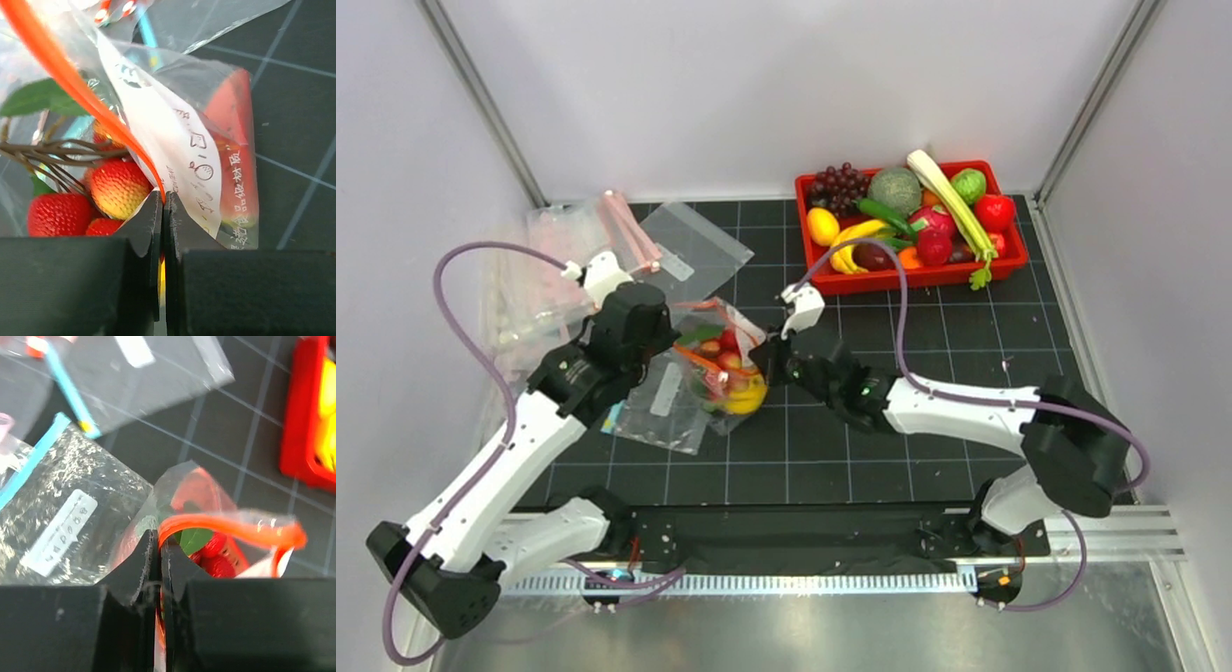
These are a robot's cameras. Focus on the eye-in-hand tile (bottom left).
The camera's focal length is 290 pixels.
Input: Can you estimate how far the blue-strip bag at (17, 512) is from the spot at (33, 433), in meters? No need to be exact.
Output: roughly 0.10m
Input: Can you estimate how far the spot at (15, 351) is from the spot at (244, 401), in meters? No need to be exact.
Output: roughly 0.34m
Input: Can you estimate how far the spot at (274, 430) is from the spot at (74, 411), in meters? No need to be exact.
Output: roughly 0.33m
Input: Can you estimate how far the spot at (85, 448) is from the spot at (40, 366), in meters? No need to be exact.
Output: roughly 0.11m
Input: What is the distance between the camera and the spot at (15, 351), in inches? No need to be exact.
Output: Close to 14in.
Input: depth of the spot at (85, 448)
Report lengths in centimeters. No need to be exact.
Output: Roughly 37cm from the viewpoint.
